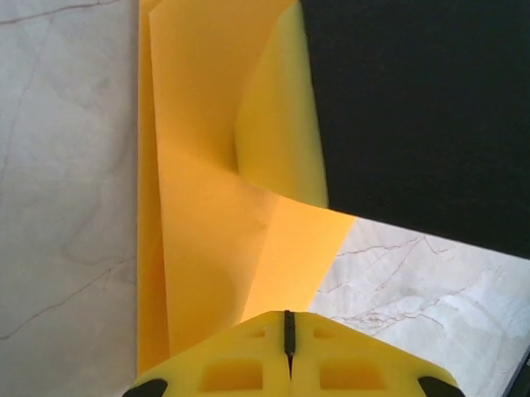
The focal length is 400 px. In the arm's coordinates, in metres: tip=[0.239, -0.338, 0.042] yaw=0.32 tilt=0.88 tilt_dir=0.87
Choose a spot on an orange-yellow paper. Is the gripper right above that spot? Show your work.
Orange-yellow paper: pixel (230, 251)
Spot straight below the gripper: (230, 311)
Error right in the picture ≈ 0.000 m
Error up in the picture ≈ 0.016 m
Picture right, in the arm's axes = (cos(yaw), sin(yaw)) = (cos(0.32), sin(0.32)) = (0.949, 0.315)
Picture up, in the arm's axes = (-sin(yaw), cos(yaw)) = (-0.315, 0.949)
Move = error right × picture right + error up × picture up = 0.000 × (0.949, 0.315) + 0.016 × (-0.315, 0.949) = (-0.005, 0.015) m
New position = tip + move = (0.239, -0.338) + (-0.005, 0.015) = (0.234, -0.323) m
Distance to move = √((-0.005)² + 0.015²) = 0.016 m
Lined up (within 0.02 m)? 0.016 < 0.02, so yes
